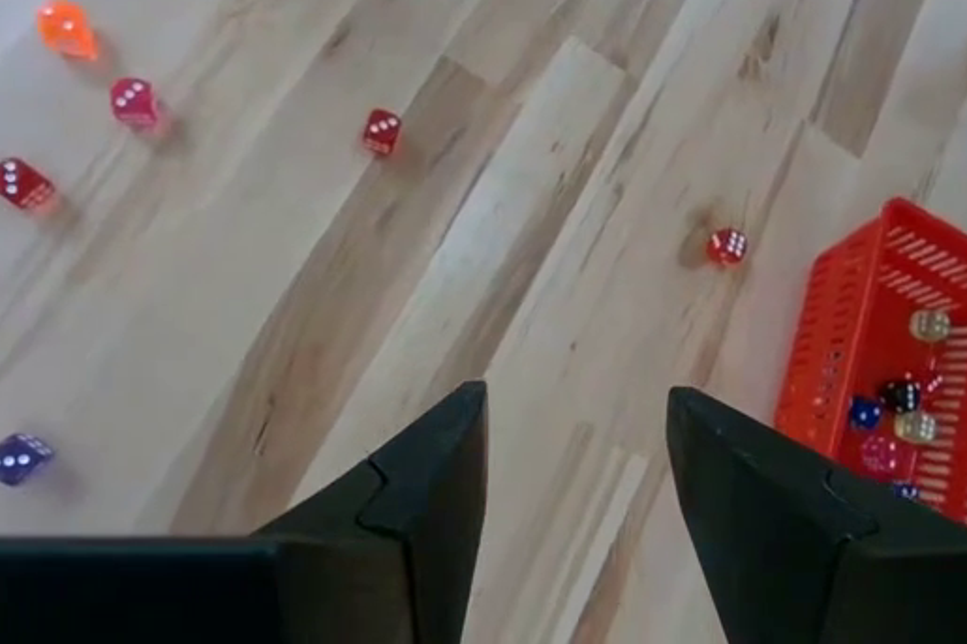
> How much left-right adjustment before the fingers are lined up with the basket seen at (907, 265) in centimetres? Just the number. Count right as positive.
18.5
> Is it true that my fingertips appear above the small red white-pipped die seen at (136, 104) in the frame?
no
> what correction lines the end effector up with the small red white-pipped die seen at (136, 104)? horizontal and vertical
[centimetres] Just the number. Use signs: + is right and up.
(-15.9, 5.2)
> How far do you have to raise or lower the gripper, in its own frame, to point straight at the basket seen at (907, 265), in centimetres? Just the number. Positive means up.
-2.6
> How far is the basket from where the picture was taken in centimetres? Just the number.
30.6
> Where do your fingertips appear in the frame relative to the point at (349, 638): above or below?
above
